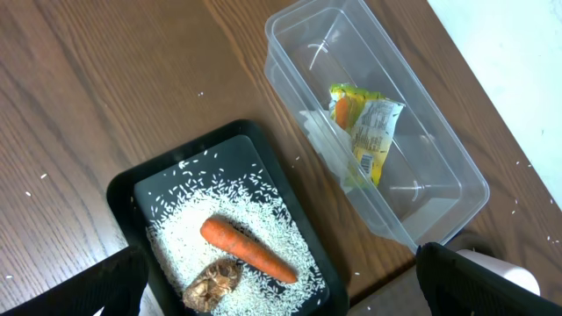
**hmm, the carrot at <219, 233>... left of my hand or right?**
left

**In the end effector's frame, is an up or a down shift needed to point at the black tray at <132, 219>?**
down

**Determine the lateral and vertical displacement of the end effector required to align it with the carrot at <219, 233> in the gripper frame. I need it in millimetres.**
left by 73 millimetres, down by 152 millimetres

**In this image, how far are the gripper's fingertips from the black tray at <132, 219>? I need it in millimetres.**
300 millimetres

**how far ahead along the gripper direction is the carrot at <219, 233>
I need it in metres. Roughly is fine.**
0.19 metres

